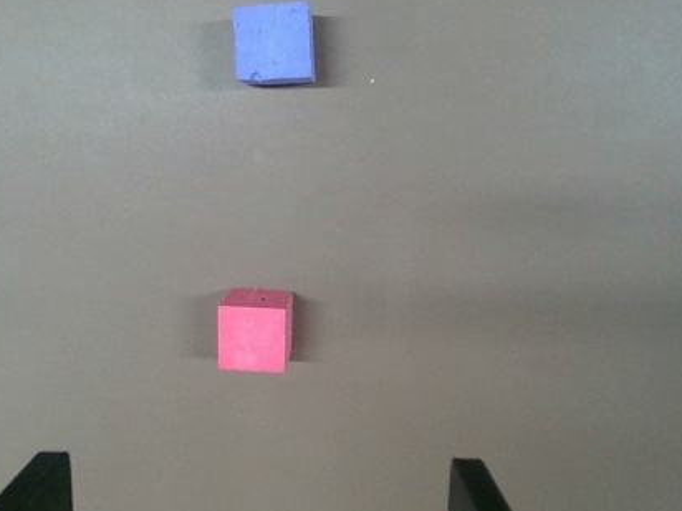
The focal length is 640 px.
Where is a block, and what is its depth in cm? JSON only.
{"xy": [272, 30], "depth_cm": 51.1}
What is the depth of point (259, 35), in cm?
51.3
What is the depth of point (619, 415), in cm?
61.0
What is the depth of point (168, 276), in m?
0.618
